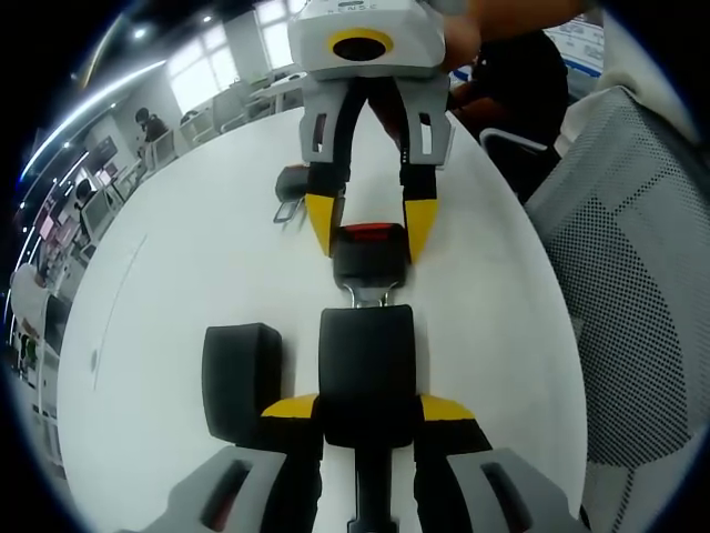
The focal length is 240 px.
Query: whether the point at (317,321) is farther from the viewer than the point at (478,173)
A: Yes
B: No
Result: B
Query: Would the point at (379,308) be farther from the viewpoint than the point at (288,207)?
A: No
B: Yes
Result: A
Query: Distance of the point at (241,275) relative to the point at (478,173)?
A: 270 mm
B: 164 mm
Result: A
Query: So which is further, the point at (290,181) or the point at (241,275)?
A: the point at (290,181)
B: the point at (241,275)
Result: A
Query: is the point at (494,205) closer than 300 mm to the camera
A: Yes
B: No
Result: A
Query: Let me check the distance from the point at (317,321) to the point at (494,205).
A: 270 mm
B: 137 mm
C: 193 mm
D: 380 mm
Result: C
